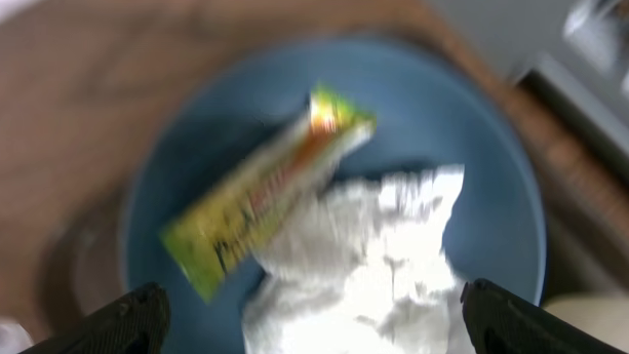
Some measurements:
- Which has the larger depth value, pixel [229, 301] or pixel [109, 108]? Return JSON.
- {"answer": "pixel [109, 108]"}
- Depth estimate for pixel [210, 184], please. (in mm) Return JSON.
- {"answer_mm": 201}
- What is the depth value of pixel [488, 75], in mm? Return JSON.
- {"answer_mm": 233}
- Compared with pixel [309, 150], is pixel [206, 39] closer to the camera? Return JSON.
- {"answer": false}
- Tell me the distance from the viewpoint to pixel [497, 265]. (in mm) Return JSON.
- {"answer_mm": 161}
